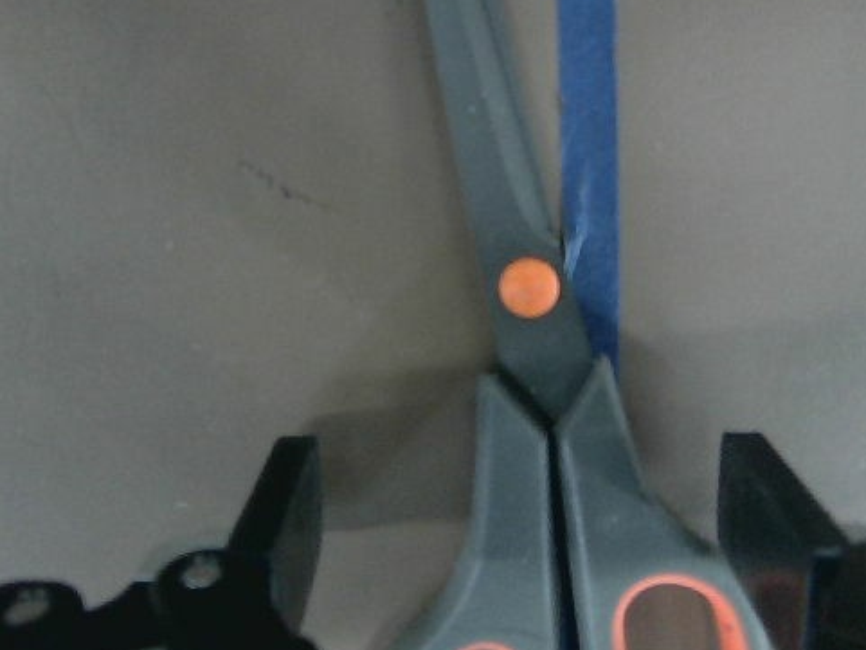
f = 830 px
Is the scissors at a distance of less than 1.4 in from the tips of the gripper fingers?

Yep.

